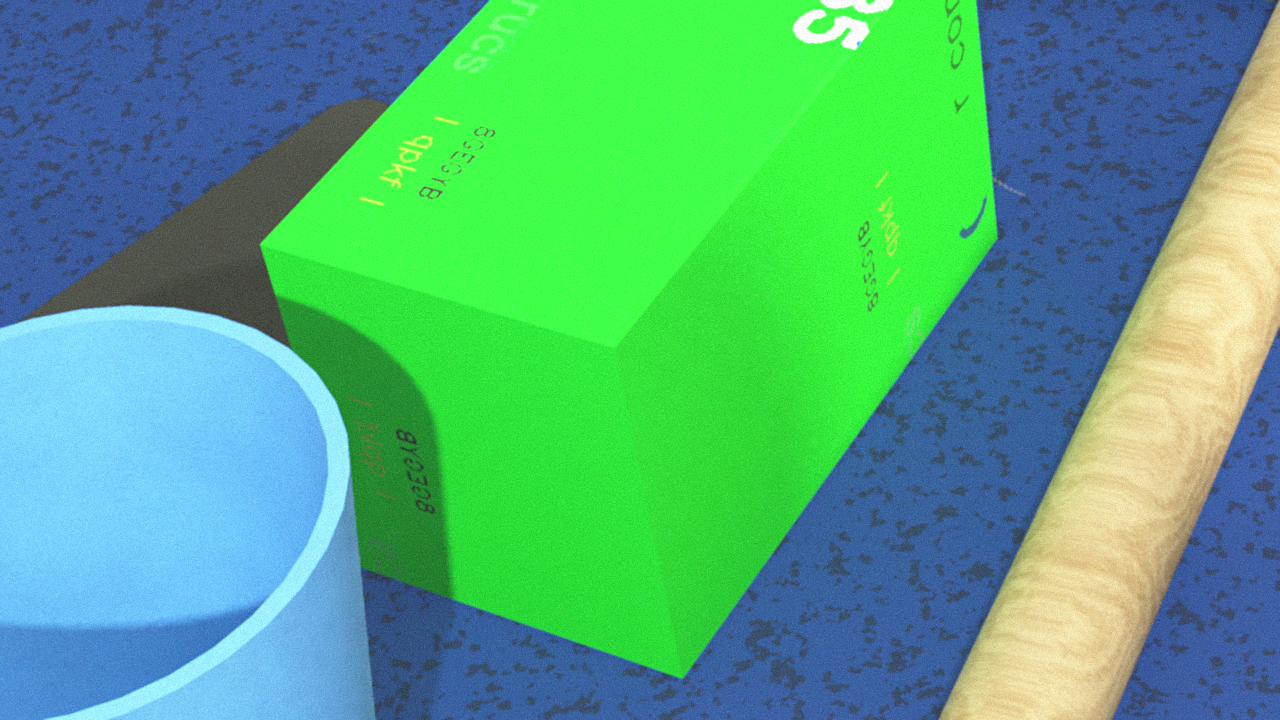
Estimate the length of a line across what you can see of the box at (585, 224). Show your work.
Real size ≈ 10.4 cm
Opposite edges: (403, 94), (863, 423)
Size in pixels = √((863 − 403)² + (423 − 94)²) = 566 px
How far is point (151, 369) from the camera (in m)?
0.469
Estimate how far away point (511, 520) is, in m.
0.516
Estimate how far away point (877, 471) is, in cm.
55.2
